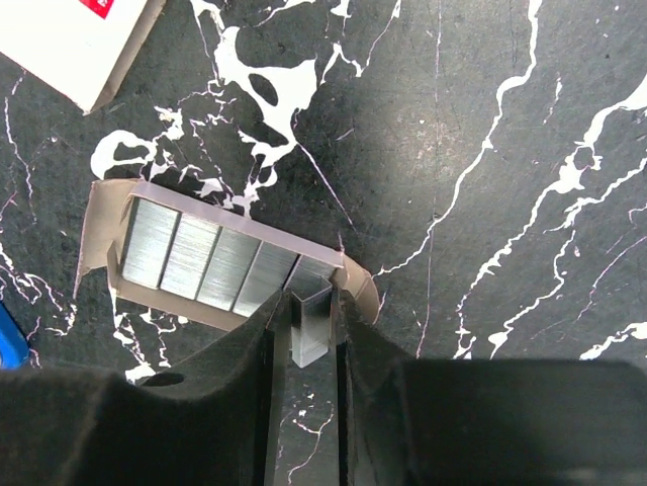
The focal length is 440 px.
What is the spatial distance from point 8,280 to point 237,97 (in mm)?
113

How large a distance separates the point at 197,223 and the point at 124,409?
101 mm

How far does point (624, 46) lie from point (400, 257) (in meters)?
0.085

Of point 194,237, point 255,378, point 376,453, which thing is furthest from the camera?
point 194,237

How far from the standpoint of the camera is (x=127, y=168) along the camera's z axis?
13.3 centimetres

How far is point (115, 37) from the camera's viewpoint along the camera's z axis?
0.098 metres

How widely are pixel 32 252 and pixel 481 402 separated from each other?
0.542 ft

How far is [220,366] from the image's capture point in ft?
0.269

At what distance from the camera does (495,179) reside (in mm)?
132

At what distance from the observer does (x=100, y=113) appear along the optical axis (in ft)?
0.408

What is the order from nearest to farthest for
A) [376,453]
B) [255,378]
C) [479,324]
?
[376,453] < [255,378] < [479,324]

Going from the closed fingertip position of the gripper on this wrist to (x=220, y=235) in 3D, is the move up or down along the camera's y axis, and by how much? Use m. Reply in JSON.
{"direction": "up", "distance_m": 0.022}

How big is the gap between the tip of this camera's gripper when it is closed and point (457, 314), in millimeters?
58

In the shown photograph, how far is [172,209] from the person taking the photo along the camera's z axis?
0.135 metres

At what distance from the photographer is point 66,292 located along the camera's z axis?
162mm

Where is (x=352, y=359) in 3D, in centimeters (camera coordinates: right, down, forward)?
(0.6, 2.3, 8.5)

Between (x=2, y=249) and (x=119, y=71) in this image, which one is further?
(x=2, y=249)

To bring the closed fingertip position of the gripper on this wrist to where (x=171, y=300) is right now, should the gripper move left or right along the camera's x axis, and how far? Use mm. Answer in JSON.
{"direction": "left", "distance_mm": 49}

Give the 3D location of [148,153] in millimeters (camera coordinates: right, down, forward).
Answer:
(-52, -26, 131)

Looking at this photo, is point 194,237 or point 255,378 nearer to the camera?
point 255,378

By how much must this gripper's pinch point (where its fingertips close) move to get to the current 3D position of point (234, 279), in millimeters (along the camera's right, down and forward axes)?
(-25, -7, 1)

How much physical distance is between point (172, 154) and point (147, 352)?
91mm

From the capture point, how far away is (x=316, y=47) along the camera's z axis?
0.112 metres

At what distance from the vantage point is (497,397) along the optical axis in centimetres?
3.2

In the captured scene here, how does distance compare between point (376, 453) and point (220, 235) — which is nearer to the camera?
point (376, 453)

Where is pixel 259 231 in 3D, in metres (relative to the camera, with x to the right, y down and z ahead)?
(-0.021, -0.004, 0.141)
